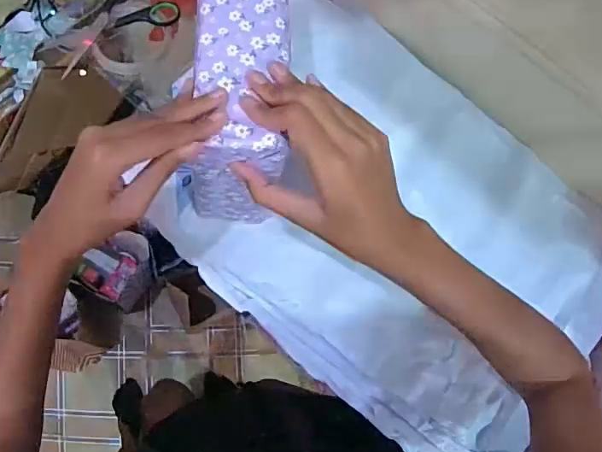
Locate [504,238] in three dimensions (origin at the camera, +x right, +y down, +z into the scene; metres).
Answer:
(0.218, 0.018, 0.535)

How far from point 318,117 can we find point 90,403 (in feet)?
4.272

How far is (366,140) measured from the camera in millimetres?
331

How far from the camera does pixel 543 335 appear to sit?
16.15 inches

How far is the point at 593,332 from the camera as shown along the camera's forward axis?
0.528 metres

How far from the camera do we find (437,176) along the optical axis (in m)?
0.544

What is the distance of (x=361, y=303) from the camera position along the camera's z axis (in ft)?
1.611

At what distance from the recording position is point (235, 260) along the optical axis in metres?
0.498

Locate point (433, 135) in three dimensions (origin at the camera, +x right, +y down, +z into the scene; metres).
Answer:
(0.145, -0.094, 0.551)

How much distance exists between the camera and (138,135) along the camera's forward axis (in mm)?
305

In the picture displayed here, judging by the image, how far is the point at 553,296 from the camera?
52.6 cm

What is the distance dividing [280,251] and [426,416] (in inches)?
8.63

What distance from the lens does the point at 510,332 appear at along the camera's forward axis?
0.396 metres

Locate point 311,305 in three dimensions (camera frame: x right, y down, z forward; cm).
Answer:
(1.1, 7.4, 48.9)
